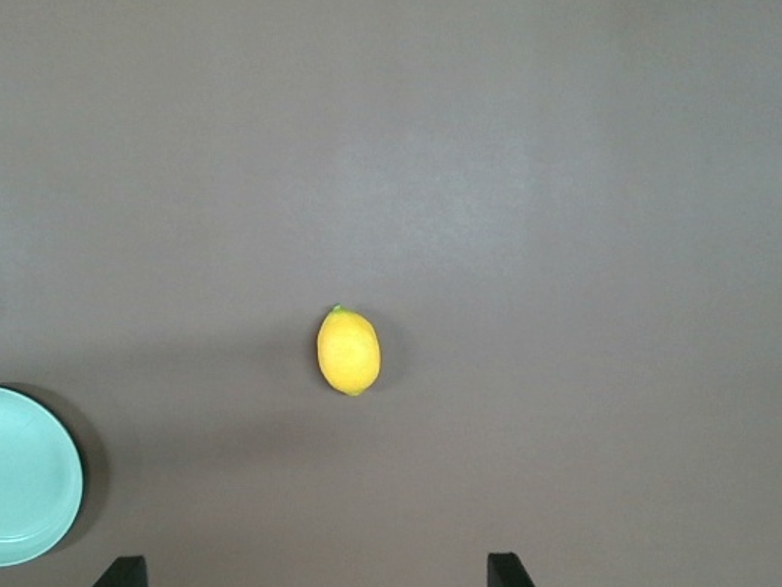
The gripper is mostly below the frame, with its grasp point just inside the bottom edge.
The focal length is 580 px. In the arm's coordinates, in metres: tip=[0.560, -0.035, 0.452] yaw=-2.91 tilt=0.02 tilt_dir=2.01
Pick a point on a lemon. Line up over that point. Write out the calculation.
Lemon: pixel (348, 348)
Spot straight below the gripper: (340, 357)
Error right in the image ≈ 0.008 m
Error up in the image ≈ 0.009 m
Image right, in the arm's axes = (cos(yaw), sin(yaw)) = (cos(-2.91), sin(-2.91)) = (-0.973, -0.230)
Image up, in the arm's axes = (-sin(yaw), cos(yaw)) = (0.230, -0.973)
Move = error right * image right + error up * image up = 0.008 * (-0.973, -0.230) + 0.009 * (0.230, -0.973) = (-0.006, -0.011) m
Target = tip + move = (0.560, -0.035) + (-0.006, -0.011) = (0.554, -0.046) m
Length of the move = sqrt((-0.006)^2 + (-0.011)^2) = 0.013 m
Lined up before moving (within 0.02 m)? 0.013 < 0.02, so yes
